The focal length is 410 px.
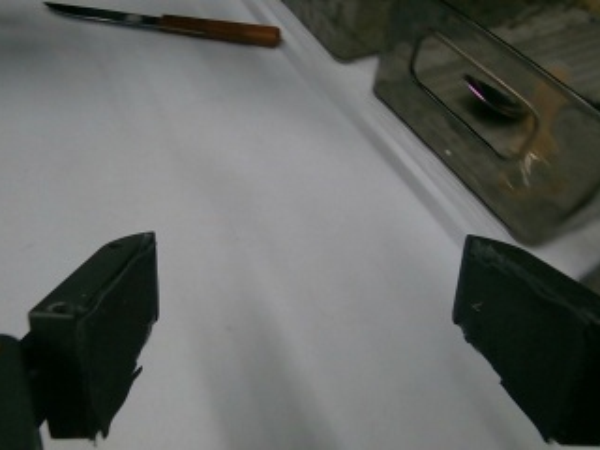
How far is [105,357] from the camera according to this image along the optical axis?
67 mm

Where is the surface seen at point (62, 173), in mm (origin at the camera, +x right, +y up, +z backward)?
(-138, 30, -226)

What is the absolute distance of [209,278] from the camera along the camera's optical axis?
0.193m

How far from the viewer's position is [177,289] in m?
0.188

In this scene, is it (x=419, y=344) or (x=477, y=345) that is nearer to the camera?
(x=477, y=345)

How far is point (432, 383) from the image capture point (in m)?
0.172

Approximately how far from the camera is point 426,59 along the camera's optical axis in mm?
311

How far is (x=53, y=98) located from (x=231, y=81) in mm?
123

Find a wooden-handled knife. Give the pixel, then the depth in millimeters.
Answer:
(169, 23), 313 millimeters

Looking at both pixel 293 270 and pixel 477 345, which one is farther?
pixel 293 270

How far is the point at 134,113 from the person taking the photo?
26.0 centimetres

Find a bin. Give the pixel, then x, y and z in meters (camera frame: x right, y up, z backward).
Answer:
(516,177), at (0.105, 0.023, -0.208)

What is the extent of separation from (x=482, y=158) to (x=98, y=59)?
10.74 inches

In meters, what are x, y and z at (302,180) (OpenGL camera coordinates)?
(0.001, 0.025, -0.233)

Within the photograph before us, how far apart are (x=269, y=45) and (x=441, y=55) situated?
131 millimetres

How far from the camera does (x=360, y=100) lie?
0.279m

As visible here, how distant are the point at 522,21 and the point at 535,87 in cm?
21.6

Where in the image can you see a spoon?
(492, 92)

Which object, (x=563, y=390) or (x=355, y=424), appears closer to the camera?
(x=563, y=390)

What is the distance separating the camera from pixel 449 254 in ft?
0.690
